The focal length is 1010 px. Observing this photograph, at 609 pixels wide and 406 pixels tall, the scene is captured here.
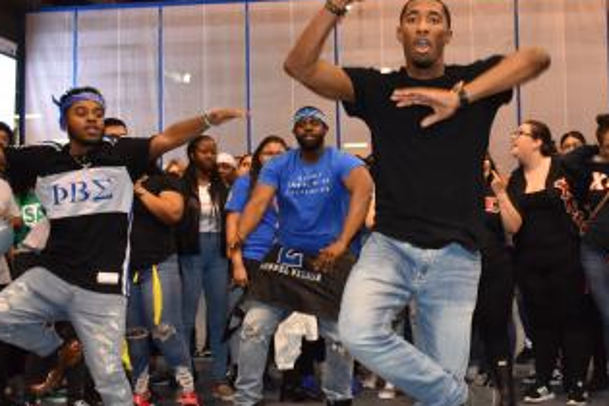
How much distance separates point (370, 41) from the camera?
51.7 feet

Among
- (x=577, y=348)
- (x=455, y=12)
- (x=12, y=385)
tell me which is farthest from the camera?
(x=455, y=12)

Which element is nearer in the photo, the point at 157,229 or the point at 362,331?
the point at 362,331

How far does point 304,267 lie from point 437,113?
8.46 ft

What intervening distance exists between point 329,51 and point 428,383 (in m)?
13.3

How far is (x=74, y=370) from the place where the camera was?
20.3ft

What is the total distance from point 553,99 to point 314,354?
9.39 m

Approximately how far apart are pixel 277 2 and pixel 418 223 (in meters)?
13.2

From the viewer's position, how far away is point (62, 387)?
7.21 m

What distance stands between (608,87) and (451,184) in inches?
494

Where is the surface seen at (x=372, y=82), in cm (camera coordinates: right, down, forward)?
(23, -40, 338)

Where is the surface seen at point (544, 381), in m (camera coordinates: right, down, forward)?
(1.47, 1.10, 6.18)

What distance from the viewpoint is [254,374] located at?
5.51 meters

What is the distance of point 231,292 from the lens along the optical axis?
8.26m

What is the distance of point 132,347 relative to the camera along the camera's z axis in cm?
613

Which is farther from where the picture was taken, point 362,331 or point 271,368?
point 271,368

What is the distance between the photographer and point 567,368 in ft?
19.8

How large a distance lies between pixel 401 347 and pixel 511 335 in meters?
3.44

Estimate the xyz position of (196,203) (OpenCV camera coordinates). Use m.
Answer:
(-0.72, 0.00, 6.94)

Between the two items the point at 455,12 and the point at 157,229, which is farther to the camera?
the point at 455,12

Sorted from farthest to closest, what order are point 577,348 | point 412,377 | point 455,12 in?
point 455,12, point 577,348, point 412,377

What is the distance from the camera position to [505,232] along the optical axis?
6.36 metres

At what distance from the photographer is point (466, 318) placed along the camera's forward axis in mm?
3371
